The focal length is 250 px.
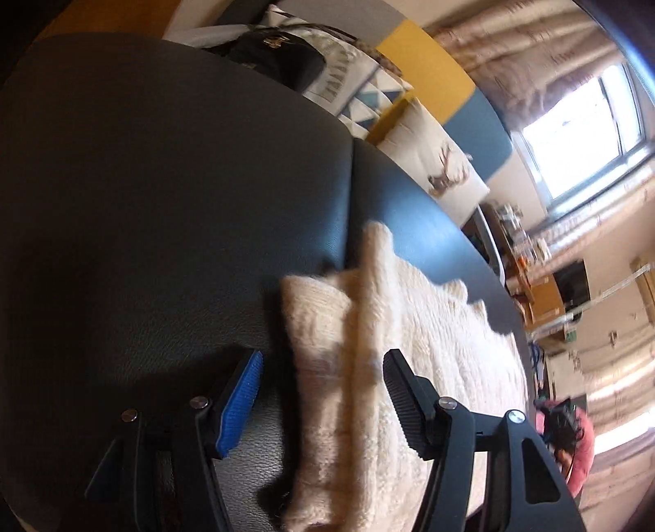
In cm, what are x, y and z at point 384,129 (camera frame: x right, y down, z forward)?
(21.7, -54.3, 74.1)

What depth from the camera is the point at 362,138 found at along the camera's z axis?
2.377 feet

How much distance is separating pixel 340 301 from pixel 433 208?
0.379 metres

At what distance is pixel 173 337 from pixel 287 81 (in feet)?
2.133

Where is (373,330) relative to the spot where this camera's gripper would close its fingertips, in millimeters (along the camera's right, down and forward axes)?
(30, -8, 11)

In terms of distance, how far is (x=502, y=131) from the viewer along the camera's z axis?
2.387ft

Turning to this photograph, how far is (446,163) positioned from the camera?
0.739 m

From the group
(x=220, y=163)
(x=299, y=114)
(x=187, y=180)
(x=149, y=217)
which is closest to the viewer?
(x=149, y=217)

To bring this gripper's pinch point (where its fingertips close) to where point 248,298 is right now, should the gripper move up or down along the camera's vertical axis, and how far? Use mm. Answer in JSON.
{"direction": "up", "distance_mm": 26}

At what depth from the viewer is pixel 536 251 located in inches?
46.24

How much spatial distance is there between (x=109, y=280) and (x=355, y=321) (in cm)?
14.5

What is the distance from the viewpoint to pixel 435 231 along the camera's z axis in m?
0.382

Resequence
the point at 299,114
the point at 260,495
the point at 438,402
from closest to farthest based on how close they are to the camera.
1. the point at 438,402
2. the point at 260,495
3. the point at 299,114

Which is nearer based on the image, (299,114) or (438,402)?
(438,402)

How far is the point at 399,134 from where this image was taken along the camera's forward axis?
0.704 m

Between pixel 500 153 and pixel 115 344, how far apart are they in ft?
4.266

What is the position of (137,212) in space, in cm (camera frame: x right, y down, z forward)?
(-11.5, -4.4, 12.0)

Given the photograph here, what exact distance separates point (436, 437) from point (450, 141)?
95.8 centimetres

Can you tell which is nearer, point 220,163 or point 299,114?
point 220,163

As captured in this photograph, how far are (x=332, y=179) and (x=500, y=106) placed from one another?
105.5 cm

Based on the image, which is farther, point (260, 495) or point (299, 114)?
point (299, 114)

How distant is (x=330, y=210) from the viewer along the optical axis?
0.751 ft

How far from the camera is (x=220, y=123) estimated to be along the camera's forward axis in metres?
0.191

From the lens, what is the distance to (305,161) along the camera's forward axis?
24.0 cm

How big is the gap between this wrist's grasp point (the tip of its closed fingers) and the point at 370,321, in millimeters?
34

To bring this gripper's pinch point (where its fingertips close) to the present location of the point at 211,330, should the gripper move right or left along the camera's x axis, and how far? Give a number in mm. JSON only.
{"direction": "left", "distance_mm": 60}

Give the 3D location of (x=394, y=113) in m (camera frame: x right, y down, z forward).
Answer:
(0.251, -0.593, 0.704)
